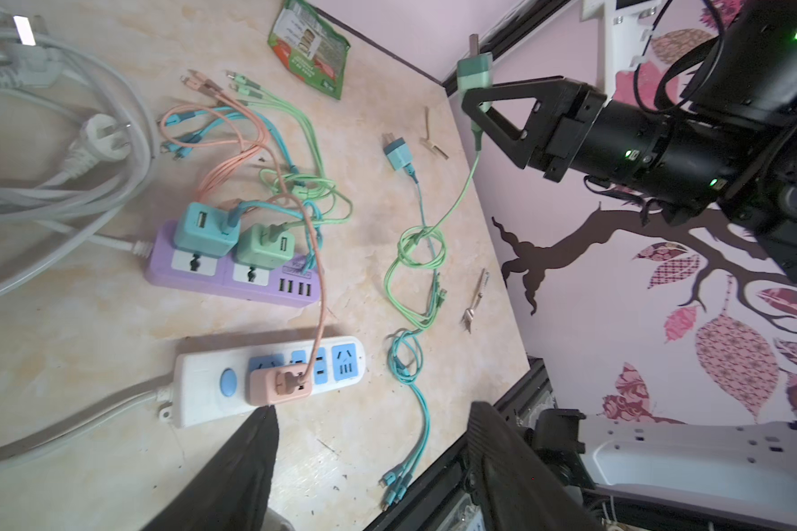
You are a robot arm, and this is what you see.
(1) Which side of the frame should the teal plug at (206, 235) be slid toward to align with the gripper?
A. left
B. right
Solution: B. right
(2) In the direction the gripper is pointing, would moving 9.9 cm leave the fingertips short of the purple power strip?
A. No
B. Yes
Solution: B. Yes
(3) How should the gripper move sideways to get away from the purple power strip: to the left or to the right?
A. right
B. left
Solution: A. right
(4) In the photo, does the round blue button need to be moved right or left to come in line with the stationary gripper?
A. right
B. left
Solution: A. right
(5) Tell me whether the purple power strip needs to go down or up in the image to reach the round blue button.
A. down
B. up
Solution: A. down
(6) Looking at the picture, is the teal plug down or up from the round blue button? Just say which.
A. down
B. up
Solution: B. up
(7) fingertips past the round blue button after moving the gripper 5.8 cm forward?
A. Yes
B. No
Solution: B. No
